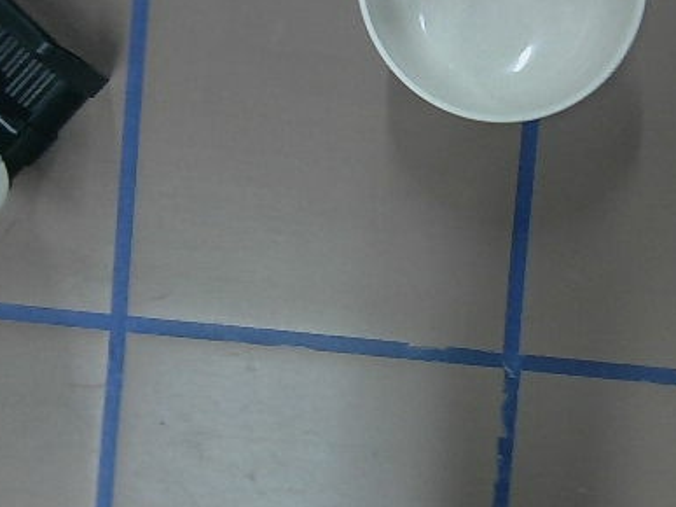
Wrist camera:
Where along the depth axis is the surface at column 310, row 97, counting from the camera in meters? Leave out the unit.
0.495

Is the surface at column 517, row 221 more than 1 m from where the picture was taken?
no

Is distance camera to the surface at column 123, row 32 smaller than 0.9 m?
yes

Can you tell how far the surface at column 668, row 126 is from the camera in meters? Leave out the unit.
0.481

